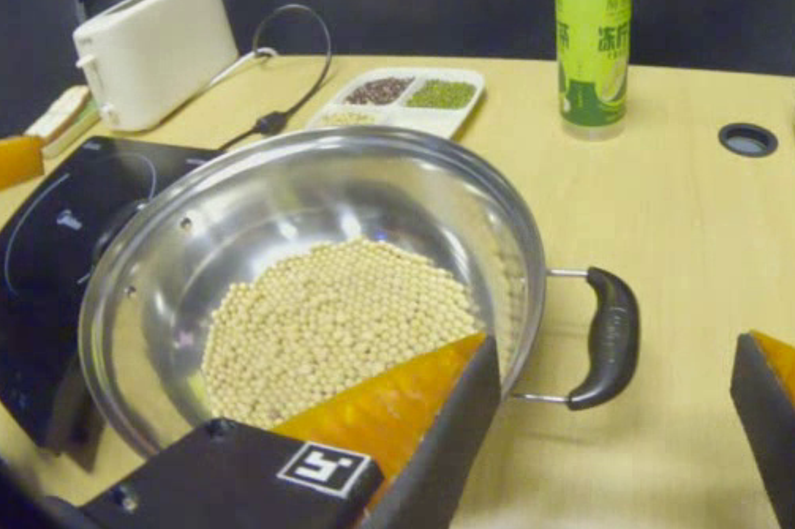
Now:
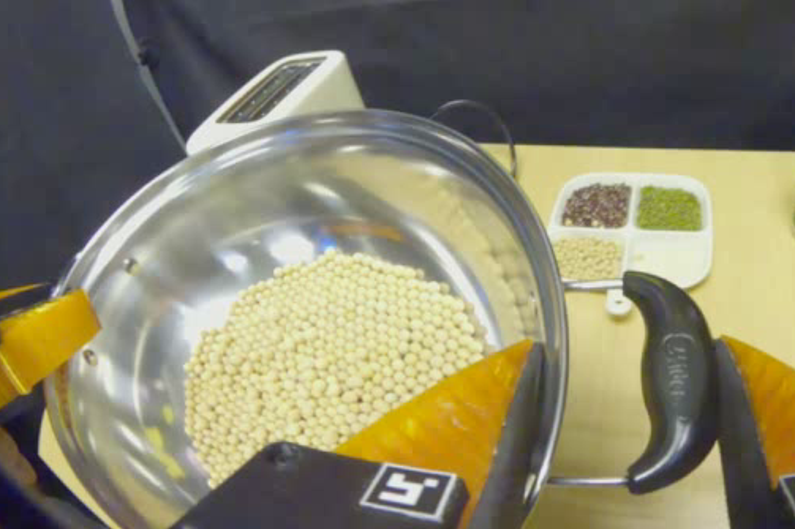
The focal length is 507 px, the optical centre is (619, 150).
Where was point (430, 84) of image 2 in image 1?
[298, 11]
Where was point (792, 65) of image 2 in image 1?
out of view
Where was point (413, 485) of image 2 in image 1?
on the gripper
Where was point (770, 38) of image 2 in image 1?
out of view
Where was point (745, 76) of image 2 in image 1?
out of view
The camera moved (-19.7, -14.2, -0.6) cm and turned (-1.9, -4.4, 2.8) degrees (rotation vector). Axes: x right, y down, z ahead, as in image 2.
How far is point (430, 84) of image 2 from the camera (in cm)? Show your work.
In image 1: (298, 11)
Lens distortion: too large to triangulate
Depth ≈ 70.1 cm
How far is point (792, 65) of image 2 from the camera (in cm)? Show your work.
In image 1: out of view, so can't triangulate
Depth ≈ 64.4 cm
